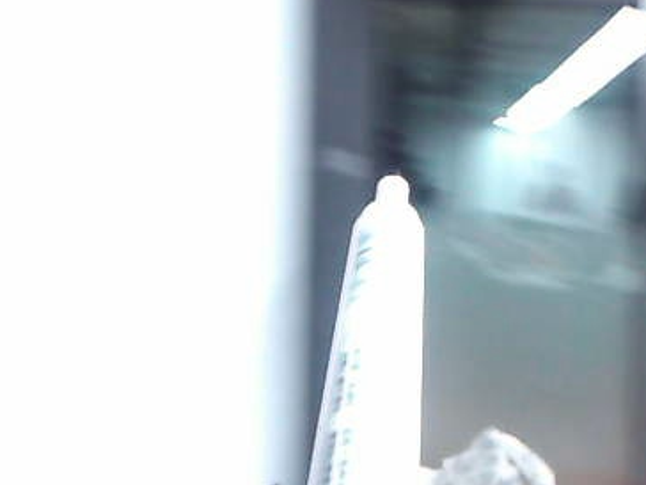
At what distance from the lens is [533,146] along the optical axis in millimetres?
2855

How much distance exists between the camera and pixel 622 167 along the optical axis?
2824 millimetres

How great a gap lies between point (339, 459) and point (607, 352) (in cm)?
296.3

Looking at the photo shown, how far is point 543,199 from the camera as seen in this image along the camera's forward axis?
2862mm

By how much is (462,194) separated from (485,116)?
0.298 meters

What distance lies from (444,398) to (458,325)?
0.268m

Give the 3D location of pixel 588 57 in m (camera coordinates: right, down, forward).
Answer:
(0.958, -0.669, 2.806)

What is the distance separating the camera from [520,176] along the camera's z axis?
286.6 cm

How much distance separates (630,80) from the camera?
280.1 centimetres

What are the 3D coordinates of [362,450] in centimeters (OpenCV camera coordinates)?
(0.6, 2.8, 11.2)

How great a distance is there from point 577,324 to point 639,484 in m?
0.616

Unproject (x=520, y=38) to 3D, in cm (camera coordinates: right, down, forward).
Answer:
(71.5, -74.2, 283.6)

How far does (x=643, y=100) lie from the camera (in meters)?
2.799

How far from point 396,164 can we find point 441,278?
44.4 cm

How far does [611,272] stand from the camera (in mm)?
2849

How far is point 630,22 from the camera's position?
9.095 ft

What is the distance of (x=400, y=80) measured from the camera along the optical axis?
9.489 ft
